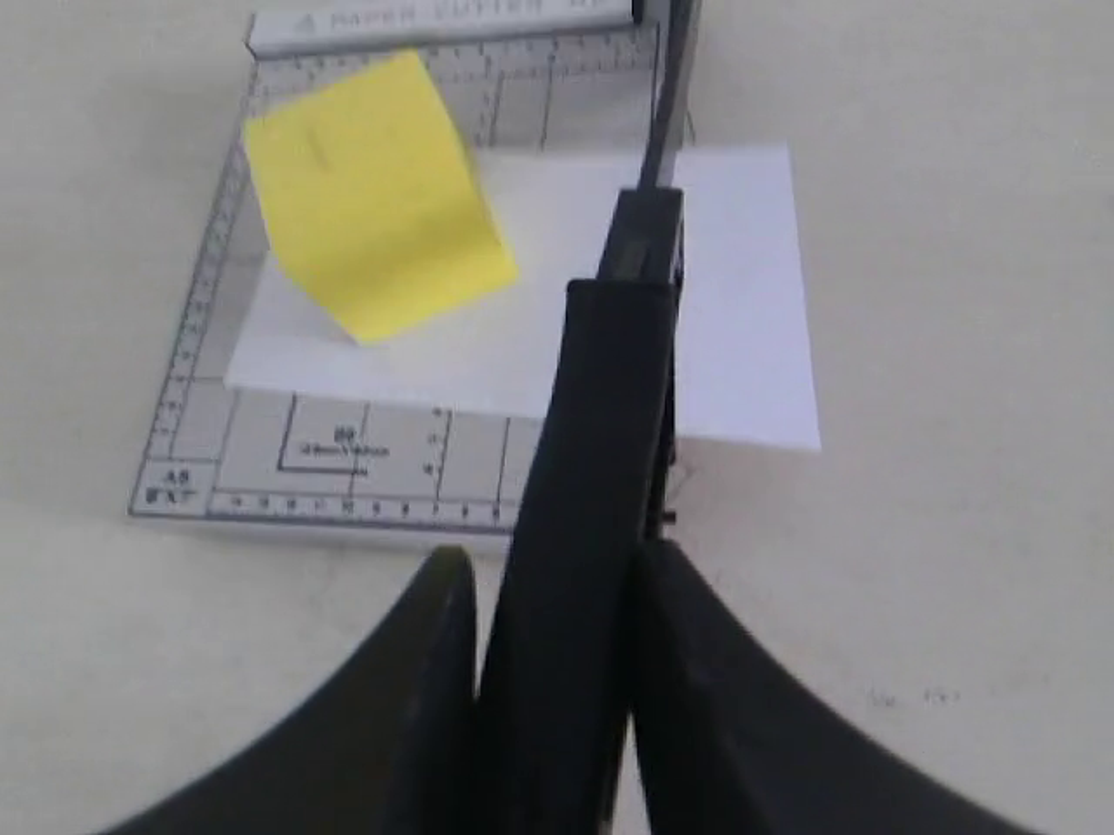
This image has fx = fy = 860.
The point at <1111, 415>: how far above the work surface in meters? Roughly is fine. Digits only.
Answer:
0.00
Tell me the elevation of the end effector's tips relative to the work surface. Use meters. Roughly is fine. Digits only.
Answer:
0.16
